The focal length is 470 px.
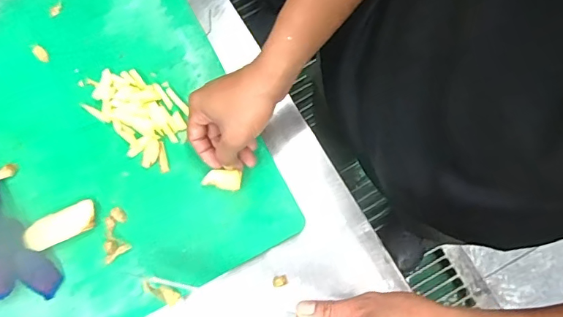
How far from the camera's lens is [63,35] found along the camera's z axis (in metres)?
0.507

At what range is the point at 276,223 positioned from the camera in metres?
0.455

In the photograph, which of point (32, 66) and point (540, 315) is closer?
point (540, 315)

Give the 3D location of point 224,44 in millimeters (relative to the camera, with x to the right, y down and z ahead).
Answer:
(-64, -128, 526)

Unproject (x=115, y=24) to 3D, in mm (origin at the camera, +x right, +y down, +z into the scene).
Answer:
(-180, -146, 507)

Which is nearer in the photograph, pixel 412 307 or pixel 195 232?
pixel 412 307

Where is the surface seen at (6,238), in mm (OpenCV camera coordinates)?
(-258, 75, 439)

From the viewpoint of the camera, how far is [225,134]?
40.1 centimetres

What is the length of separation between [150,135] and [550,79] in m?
0.358

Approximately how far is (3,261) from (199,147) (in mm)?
209

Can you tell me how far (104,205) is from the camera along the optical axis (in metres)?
0.462

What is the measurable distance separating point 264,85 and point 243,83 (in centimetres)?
1.9

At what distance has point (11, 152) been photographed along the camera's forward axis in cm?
47.5

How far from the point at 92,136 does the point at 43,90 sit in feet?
0.246

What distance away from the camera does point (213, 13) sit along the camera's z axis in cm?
52.4

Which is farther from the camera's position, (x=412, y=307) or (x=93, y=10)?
(x=93, y=10)

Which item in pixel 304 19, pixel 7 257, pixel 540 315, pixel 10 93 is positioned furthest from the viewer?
pixel 10 93

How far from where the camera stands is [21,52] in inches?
19.78

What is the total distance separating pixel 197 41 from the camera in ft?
1.653

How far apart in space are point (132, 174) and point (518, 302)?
3.371 feet

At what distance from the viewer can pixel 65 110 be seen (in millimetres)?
487

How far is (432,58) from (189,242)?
0.280 m

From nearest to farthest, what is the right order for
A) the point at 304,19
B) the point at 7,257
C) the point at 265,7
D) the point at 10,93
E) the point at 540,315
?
the point at 540,315, the point at 304,19, the point at 7,257, the point at 10,93, the point at 265,7
